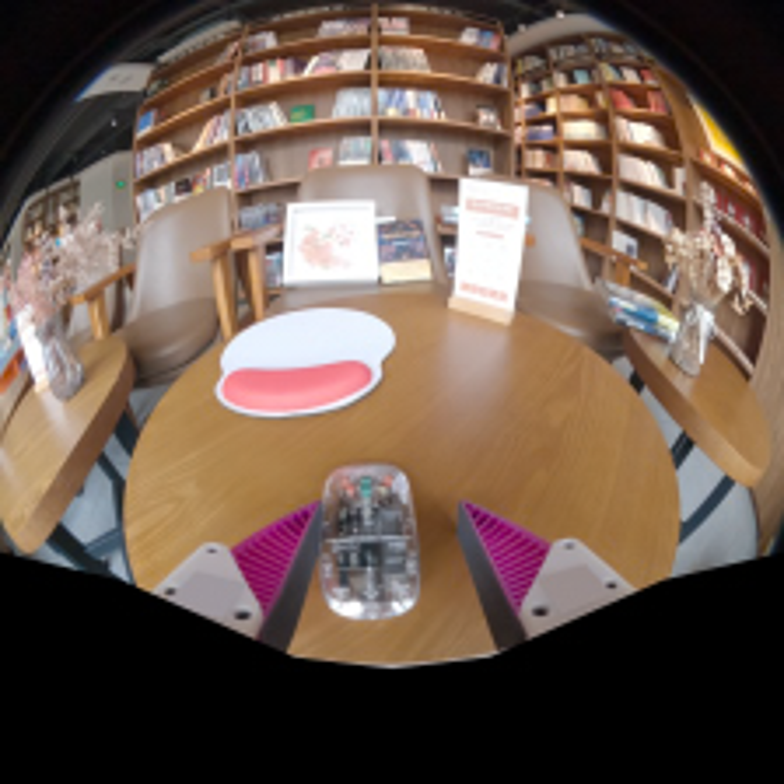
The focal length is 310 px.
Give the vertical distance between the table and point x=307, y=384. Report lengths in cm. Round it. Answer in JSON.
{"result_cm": 2}
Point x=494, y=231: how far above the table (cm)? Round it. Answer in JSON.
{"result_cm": 14}
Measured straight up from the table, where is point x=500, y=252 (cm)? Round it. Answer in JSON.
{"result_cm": 11}
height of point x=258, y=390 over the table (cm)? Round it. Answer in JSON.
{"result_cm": 2}
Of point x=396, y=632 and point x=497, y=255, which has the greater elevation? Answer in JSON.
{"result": "point x=497, y=255"}
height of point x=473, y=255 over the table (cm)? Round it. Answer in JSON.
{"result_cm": 9}
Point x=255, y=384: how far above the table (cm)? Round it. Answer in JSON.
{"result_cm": 2}
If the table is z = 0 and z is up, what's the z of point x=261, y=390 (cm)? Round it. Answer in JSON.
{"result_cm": 2}
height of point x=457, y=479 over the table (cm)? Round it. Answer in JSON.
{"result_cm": 0}
